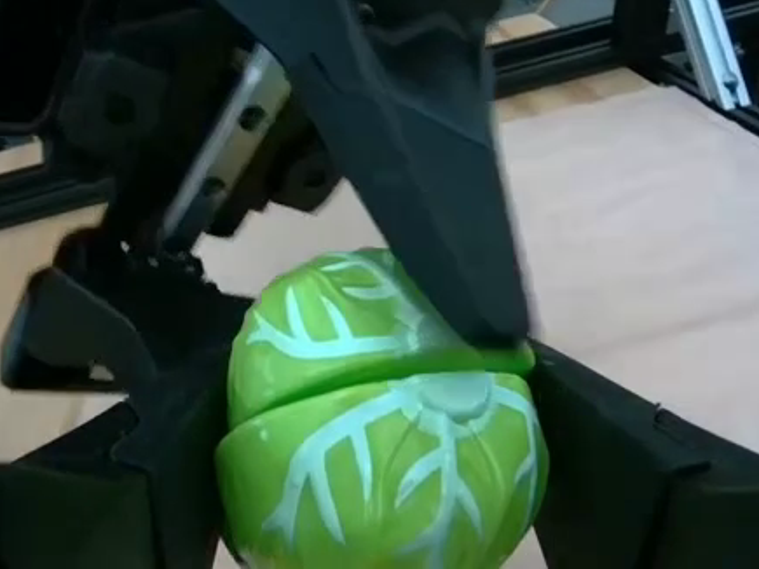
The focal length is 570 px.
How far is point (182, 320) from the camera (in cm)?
13.0
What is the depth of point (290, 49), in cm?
8.6
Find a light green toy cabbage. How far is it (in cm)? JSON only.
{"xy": [381, 452], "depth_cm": 6.6}
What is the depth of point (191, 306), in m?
0.135
